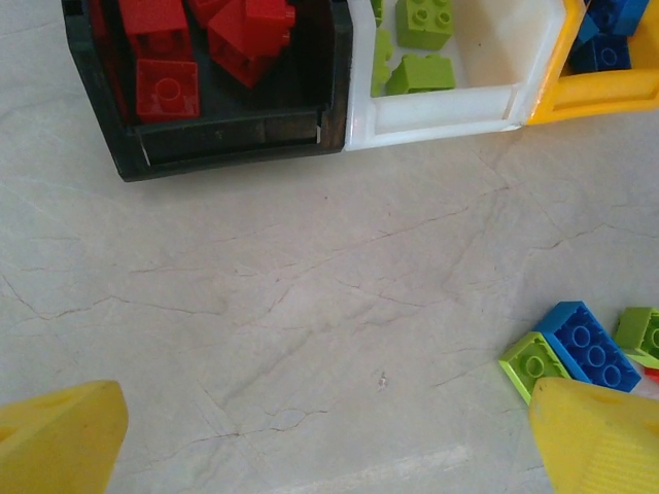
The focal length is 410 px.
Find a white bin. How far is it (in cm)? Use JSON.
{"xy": [499, 46], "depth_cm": 24.8}
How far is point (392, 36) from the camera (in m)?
0.276
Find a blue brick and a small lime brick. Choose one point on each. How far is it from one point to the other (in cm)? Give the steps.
Blue brick: at (578, 339), depth ≈ 25.7 cm
Small lime brick: at (424, 21), depth ≈ 25.8 cm
Gap in the image plane ≈ 22.7 cm
Depth gap = 25.8 − 25.7 = 0.1 cm
Straight-line distance = √(gap in the image plane² + depth gap²) = √(22.7² + 0.1²) = 22.7 cm
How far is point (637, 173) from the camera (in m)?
0.309
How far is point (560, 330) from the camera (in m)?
0.257
